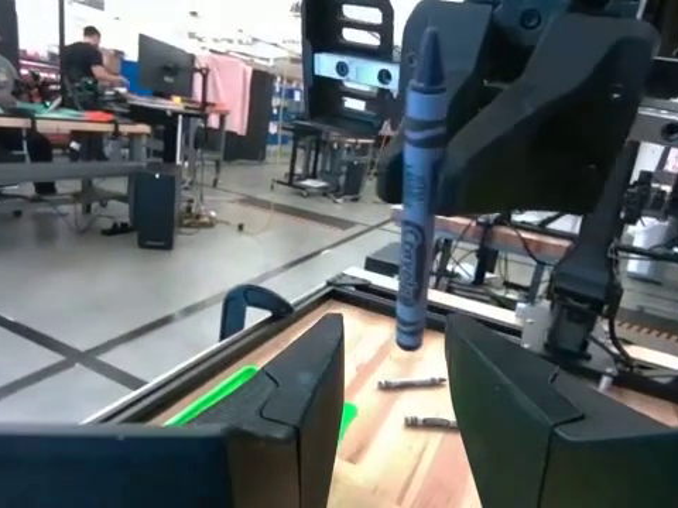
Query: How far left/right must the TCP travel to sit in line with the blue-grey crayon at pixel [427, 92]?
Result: Right by 0.004 meters
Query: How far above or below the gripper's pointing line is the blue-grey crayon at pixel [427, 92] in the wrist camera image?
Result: Up by 0.055 meters
